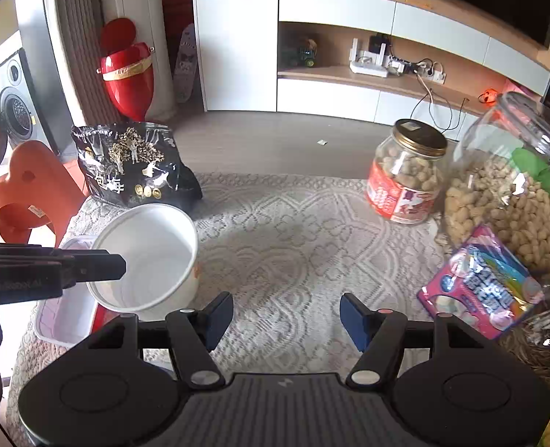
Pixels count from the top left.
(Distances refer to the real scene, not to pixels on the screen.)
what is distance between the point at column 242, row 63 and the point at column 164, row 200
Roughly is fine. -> 1265mm
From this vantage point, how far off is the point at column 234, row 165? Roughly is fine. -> 1207mm
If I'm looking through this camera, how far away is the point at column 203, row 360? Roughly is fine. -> 63mm
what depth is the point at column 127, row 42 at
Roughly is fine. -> 1020mm
